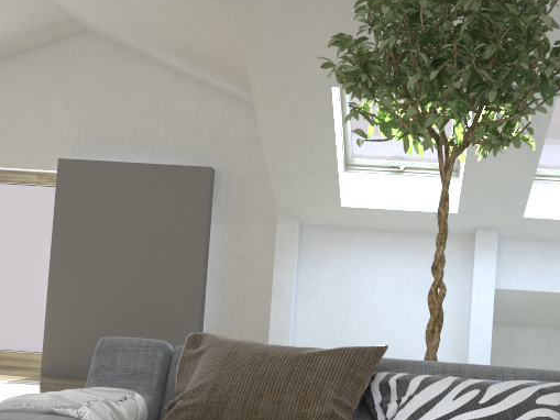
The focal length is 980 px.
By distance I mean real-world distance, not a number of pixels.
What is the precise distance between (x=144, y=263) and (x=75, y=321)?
929 millimetres

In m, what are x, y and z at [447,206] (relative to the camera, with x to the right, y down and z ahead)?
(0.53, -0.01, 3.07)

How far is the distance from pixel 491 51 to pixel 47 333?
8015 millimetres

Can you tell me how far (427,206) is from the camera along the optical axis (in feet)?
28.8

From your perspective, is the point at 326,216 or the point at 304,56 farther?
the point at 326,216

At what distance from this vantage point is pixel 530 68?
2.95m

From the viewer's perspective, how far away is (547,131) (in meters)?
7.42

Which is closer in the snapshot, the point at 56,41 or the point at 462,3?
the point at 462,3

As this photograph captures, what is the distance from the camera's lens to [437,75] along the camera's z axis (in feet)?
9.39

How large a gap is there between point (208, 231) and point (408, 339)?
239 centimetres

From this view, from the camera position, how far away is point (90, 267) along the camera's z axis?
10.1m

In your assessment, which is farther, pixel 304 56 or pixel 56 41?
pixel 56 41

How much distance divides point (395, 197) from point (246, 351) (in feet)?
21.2

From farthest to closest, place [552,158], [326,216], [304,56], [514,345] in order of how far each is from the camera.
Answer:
[514,345]
[326,216]
[552,158]
[304,56]

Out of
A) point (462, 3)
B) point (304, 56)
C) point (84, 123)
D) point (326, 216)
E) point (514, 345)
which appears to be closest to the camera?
point (462, 3)

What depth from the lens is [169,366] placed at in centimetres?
269

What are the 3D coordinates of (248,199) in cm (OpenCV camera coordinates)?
(-33, -10, 1027)

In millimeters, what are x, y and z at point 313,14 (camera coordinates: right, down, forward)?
(223, -1286, 6563)

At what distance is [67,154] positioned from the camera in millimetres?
10584

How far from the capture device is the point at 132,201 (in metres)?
10.1

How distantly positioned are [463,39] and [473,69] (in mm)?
110

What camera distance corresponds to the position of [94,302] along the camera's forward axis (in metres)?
10.0

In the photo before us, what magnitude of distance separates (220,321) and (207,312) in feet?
0.55
